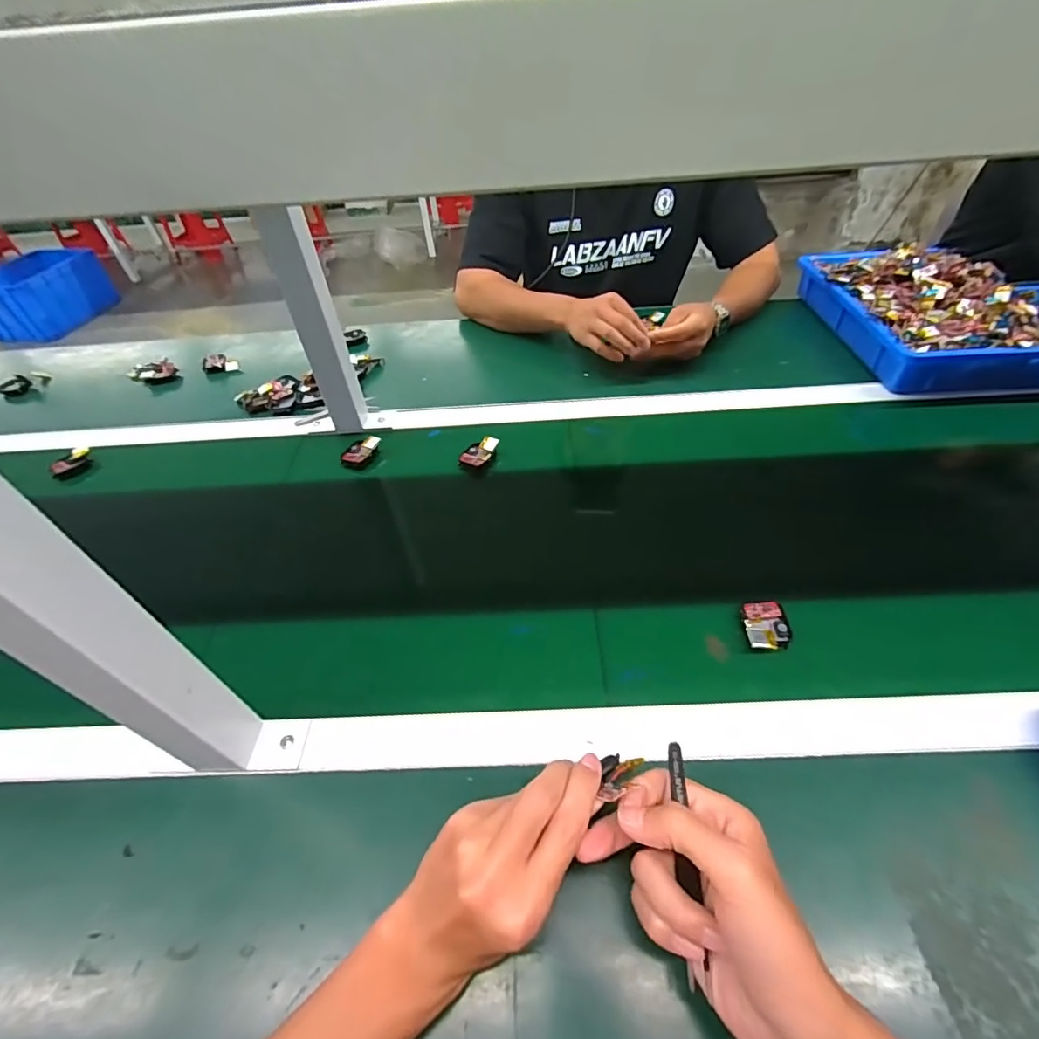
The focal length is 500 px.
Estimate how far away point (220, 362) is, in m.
0.831
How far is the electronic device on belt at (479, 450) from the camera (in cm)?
63.1
